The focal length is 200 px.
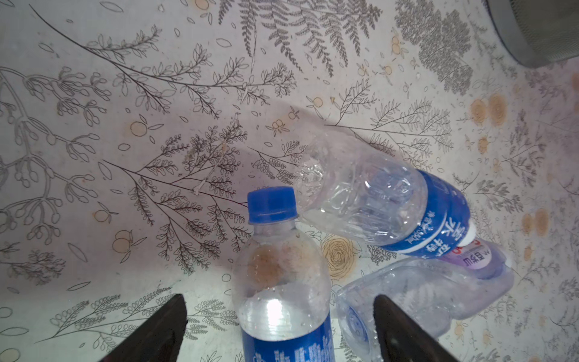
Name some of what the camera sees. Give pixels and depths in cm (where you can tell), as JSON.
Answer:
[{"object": "clear bottle", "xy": [423, 291]}, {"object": "blue-labelled bottle", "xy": [391, 204], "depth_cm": 13.3}, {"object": "blue-capped bottle", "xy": [282, 282], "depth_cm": 10.4}]

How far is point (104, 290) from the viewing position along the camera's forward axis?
0.123 metres

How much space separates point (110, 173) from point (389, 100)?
23.3 centimetres

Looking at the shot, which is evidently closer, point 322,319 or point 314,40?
point 322,319

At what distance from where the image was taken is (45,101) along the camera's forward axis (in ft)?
0.375

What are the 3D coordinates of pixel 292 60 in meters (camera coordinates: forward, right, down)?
(0.163, 0.008, -0.096)

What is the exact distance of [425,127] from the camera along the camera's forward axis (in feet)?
0.698

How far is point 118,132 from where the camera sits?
0.412 feet

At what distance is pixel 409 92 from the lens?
0.674 feet

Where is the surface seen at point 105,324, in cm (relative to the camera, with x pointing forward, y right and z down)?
(12.3, -10.8, 7.8)

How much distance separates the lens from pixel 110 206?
0.124 m

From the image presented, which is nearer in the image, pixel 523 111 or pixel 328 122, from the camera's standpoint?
pixel 328 122

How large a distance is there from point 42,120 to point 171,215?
0.275 feet

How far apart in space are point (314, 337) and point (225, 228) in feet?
0.277

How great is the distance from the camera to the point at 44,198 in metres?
0.114

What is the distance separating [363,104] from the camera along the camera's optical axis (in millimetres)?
186

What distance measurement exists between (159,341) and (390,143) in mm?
215

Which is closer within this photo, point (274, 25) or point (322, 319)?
point (322, 319)
